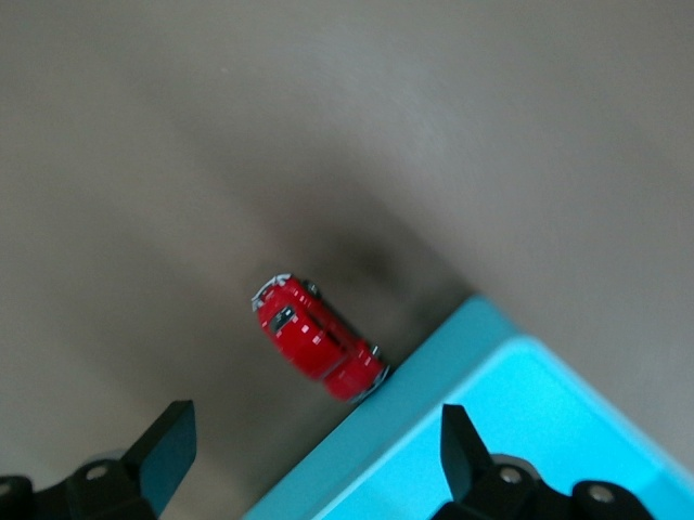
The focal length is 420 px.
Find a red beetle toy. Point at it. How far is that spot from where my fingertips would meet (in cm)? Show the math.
Where the fingertips would meet: at (322, 414), depth ≈ 16.4 cm
Red beetle toy: at (305, 327), depth ≈ 29.2 cm
Forward = object depth − fingertip depth = 29.2 − 16.4 = 12.8 cm
Right of the fingertips ≈ -2.0 cm
Down from the fingertips ≈ -1.4 cm
Total distance = √(forward² + right² + down²) = √(12.8² + (-2.0)² + (-1.4)²) = 13.0 cm
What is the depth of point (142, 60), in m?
0.286
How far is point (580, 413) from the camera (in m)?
0.332
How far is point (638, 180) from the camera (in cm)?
28.8
